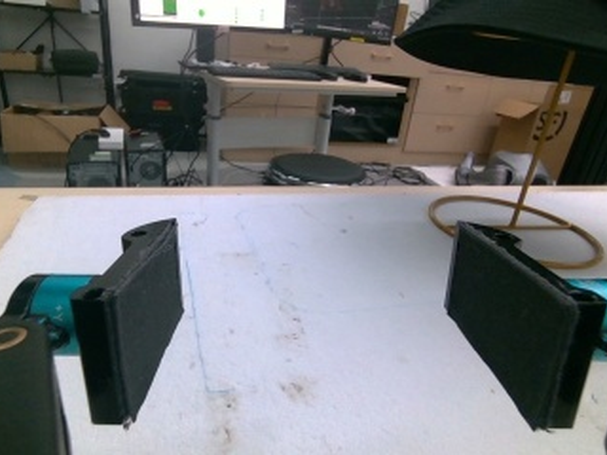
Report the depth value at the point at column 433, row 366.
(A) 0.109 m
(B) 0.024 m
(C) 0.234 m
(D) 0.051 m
C
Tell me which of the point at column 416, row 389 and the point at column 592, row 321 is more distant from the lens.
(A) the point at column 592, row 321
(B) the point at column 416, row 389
B
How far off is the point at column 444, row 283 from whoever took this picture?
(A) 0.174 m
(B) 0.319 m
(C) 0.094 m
B
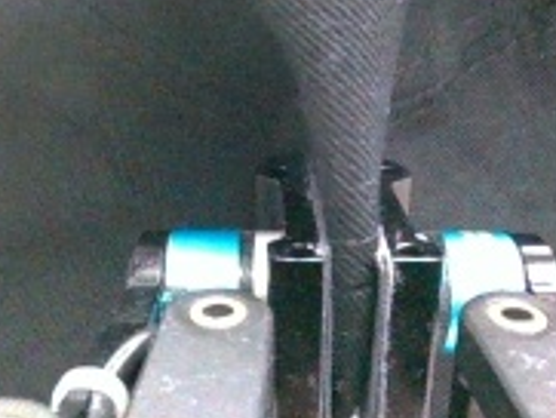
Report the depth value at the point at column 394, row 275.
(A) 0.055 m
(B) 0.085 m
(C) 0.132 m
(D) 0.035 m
B
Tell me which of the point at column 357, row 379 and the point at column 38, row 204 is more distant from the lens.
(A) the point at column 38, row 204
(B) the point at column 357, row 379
A
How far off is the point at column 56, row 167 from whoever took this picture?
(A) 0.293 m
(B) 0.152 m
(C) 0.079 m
B
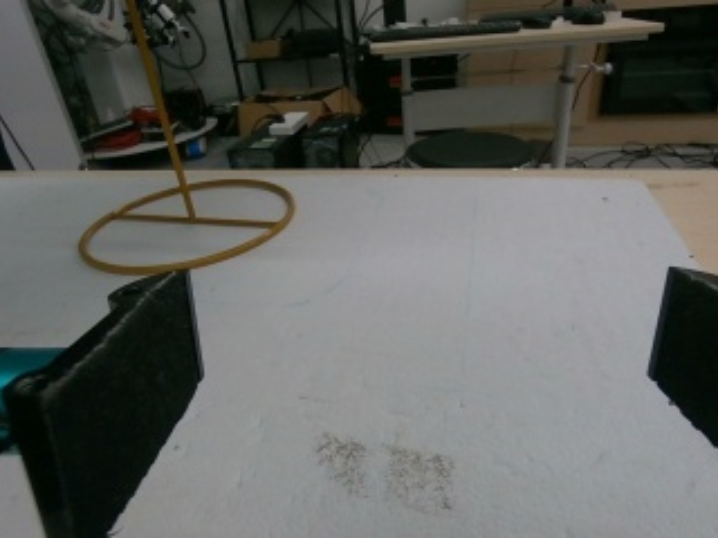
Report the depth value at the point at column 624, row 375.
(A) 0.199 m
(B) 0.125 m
A
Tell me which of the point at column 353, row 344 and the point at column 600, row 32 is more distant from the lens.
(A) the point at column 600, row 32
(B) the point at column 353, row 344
A
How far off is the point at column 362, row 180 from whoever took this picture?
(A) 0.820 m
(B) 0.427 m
B
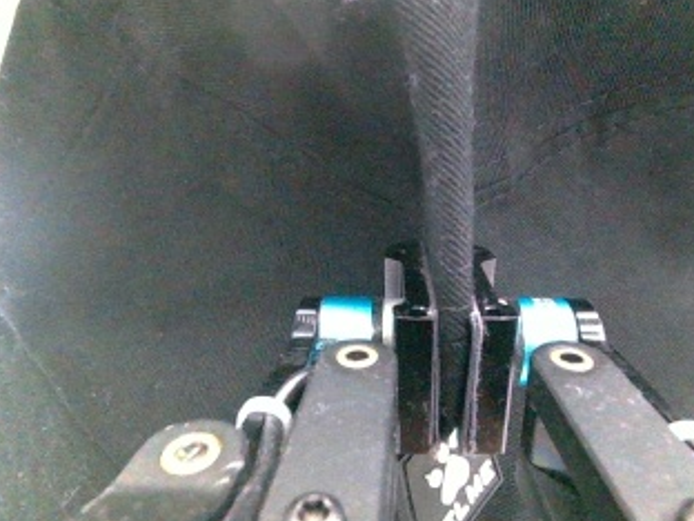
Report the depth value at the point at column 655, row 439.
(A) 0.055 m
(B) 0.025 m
A
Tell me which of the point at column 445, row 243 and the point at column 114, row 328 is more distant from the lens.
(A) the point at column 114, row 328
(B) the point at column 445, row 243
A
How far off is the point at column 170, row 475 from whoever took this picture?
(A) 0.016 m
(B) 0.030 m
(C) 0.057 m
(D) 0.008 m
C
